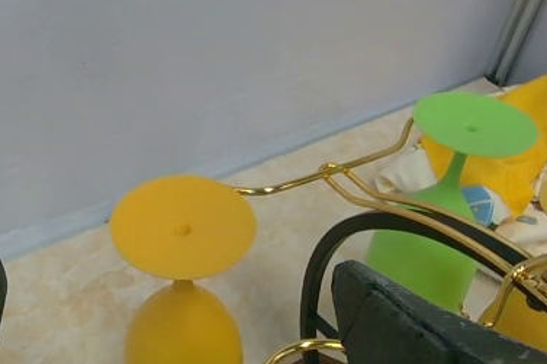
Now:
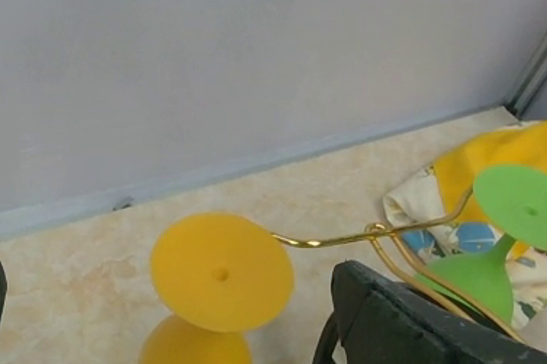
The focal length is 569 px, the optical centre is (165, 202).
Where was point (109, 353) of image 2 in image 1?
[114, 362]
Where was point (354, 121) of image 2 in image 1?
[337, 108]
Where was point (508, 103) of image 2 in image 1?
[489, 74]
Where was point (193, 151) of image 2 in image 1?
[179, 155]
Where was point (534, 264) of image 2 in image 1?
[537, 222]
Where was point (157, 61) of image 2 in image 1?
[128, 66]
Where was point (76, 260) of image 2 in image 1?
[72, 275]
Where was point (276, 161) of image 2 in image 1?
[263, 157]
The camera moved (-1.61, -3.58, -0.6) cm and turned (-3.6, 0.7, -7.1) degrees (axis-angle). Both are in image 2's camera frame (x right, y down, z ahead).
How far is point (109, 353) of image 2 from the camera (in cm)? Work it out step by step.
Match in image 1: (114, 362)
Lens distortion: small
Without the rotation = (114, 362) rotated by (3.6, -0.7, 7.1) degrees = (91, 317)
Shift in y = 317 - 353 = -36 px
Pixels from centre = 317 - 202 = 115 px
Depth = (focal length · move down - pixels from centre · move ahead) / shift = (569 · (-3.58) - 115 · (-0.6)) / (-36) = (-2037.02 - (-69)) / (-36) = -1968.02 / (-36) = 54.7 cm
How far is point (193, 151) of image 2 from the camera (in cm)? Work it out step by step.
Match in image 1: (179, 155)
Lens distortion: small
Without the rotation = (179, 155) rotated by (3.6, -0.7, 7.1) degrees = (180, 121)
Shift in y = 121 - 151 = -30 px
Pixels from centre = 121 - 202 = -81 px
Depth = (focal length · move down - pixels from centre · move ahead) / shift = (569 · (-3.58) - (-81) · (-0.6)) / (-30) = (-2037.02 - 48.6) / (-30) = -2085.62 / (-30) = 69.5 cm
